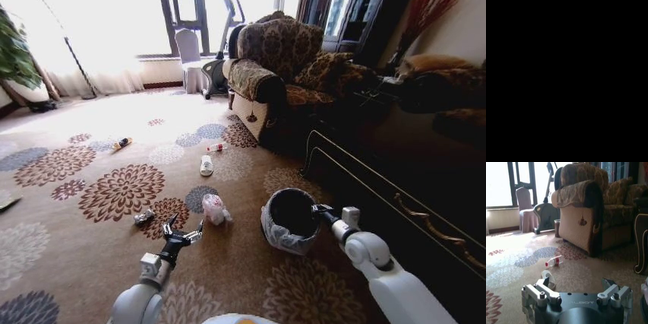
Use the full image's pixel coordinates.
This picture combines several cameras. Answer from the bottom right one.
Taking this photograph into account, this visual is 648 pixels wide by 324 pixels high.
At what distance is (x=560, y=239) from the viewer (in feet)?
6.852

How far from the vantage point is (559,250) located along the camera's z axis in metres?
1.600

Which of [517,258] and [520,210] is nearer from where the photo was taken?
[517,258]

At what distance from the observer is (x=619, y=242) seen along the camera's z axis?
1533mm

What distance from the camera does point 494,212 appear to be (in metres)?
2.950

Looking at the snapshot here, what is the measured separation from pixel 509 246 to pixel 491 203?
1777 millimetres

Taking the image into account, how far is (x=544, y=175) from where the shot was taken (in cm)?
358.3

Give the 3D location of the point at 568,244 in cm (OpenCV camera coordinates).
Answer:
(3.0, 2.4, 180.1)

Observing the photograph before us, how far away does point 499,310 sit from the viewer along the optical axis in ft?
2.359

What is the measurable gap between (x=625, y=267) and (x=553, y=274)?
72.3 cm

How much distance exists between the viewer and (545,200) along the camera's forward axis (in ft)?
9.031

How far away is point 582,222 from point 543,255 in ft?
2.113

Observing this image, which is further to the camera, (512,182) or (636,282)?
(512,182)

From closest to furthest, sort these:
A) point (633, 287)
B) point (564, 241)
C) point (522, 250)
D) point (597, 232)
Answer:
point (633, 287), point (597, 232), point (522, 250), point (564, 241)

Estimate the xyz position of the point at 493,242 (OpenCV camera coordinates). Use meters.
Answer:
(-1.448, -0.015, 2.191)

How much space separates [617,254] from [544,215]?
1.924 metres

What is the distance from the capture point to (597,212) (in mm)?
1246

